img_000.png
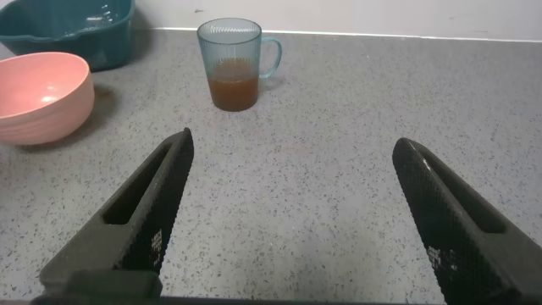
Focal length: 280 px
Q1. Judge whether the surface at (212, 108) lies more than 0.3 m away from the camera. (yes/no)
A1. Yes

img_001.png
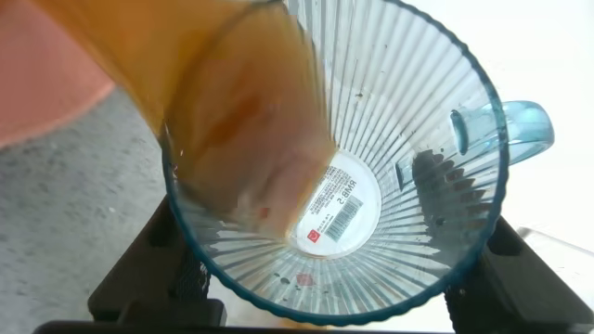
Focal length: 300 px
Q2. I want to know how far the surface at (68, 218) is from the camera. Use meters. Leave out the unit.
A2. 0.210

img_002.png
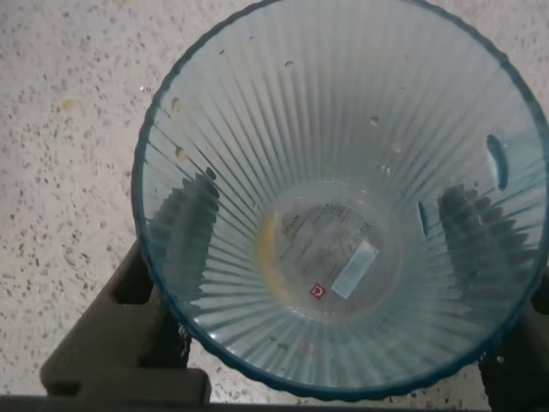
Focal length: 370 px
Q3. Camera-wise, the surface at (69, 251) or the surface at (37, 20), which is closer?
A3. surface at (69, 251)

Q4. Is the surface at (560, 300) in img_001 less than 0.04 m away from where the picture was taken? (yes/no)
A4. No

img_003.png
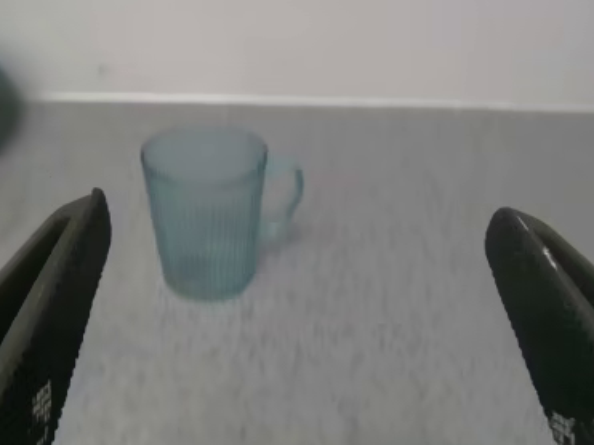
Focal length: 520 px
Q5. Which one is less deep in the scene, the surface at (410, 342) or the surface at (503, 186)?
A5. surface at (410, 342)

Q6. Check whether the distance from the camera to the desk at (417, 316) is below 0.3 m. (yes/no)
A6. No

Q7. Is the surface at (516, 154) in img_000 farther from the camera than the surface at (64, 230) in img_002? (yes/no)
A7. Yes

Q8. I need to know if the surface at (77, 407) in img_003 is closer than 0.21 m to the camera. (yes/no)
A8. No

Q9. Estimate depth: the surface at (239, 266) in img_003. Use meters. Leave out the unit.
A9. 0.374

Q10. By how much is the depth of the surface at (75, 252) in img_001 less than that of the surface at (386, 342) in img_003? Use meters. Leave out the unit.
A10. 0.140

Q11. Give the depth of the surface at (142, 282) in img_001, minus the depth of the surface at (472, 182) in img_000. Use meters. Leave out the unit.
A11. -0.259

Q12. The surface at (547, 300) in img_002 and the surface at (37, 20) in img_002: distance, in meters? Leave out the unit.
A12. 0.313

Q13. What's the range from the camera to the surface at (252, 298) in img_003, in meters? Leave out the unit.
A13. 0.390

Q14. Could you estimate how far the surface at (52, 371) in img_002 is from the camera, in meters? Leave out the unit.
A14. 0.066

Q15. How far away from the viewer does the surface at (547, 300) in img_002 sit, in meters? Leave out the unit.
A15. 0.079

